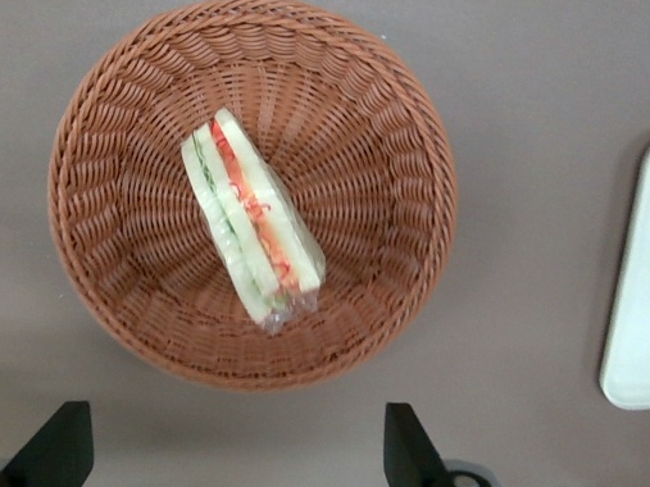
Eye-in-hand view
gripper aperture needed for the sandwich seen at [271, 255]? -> 5.6 cm.
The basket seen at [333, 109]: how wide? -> 28.8 cm.
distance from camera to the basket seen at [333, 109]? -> 37.2 cm.
